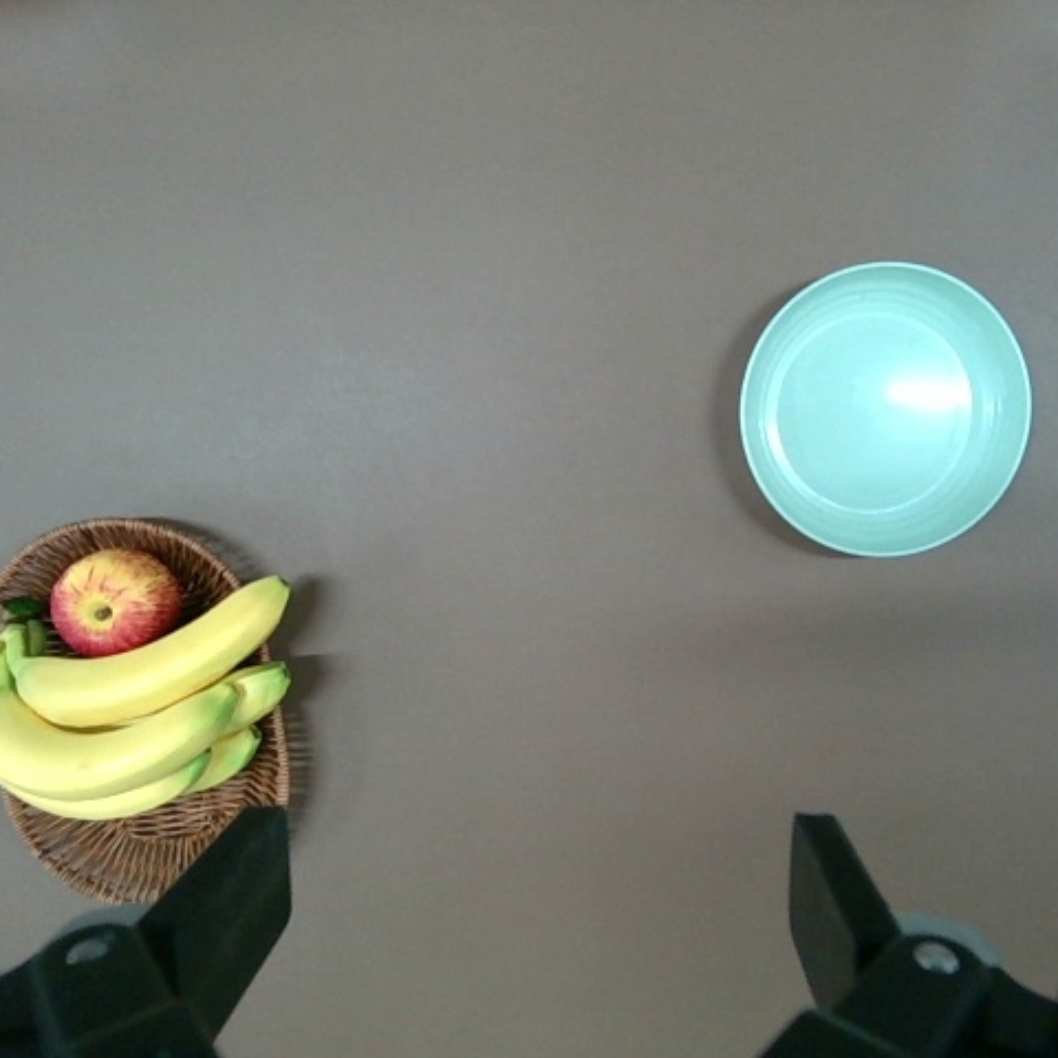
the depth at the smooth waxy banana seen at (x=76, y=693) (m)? Close to 0.524m.
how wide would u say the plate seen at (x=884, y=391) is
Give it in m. 0.196m, roughly.
